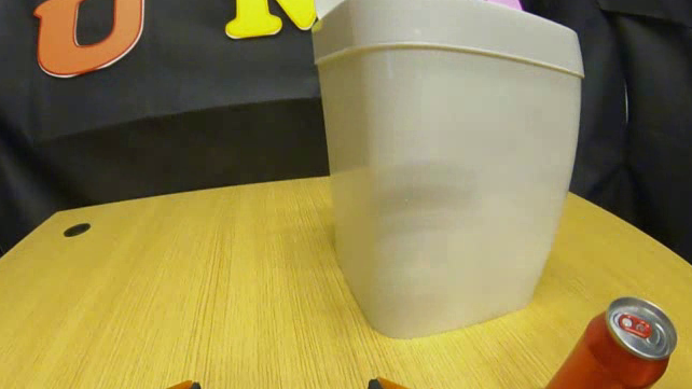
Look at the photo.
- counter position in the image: column 206, row 286
